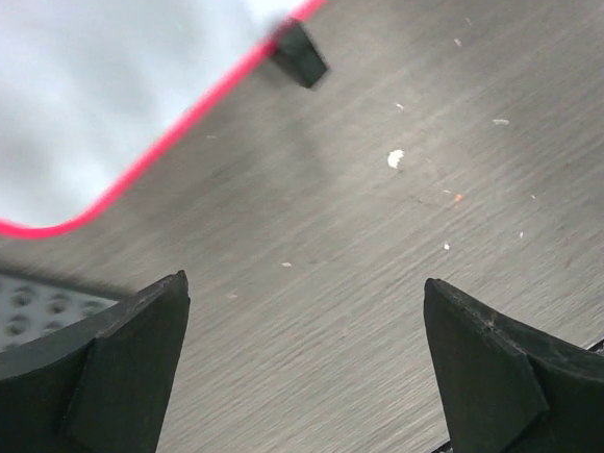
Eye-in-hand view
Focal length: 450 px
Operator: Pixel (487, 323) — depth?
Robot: 9.9 cm
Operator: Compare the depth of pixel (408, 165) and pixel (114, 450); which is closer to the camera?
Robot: pixel (114, 450)
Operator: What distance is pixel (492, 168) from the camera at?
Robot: 25.7 cm
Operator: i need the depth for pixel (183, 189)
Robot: 23.0 cm
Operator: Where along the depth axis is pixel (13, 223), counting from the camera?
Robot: 22.0 cm
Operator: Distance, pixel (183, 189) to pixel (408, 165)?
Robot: 12.1 cm
